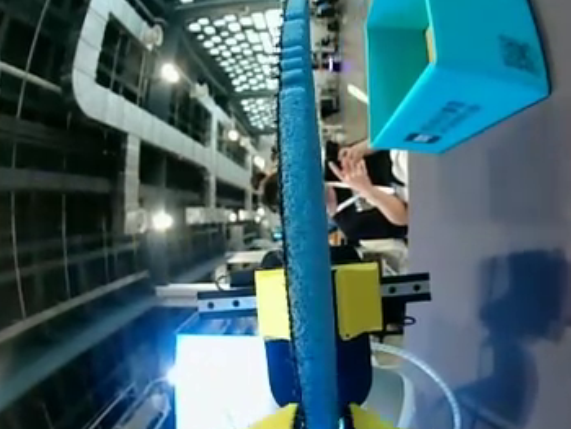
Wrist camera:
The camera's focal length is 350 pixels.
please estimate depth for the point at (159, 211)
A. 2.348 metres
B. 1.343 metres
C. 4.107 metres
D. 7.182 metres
D
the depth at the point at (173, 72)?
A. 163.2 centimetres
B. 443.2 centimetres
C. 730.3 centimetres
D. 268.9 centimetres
C
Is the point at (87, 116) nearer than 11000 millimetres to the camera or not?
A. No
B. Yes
B
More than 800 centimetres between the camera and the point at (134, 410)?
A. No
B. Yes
A
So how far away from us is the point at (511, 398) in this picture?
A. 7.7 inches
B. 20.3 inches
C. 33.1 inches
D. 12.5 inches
D
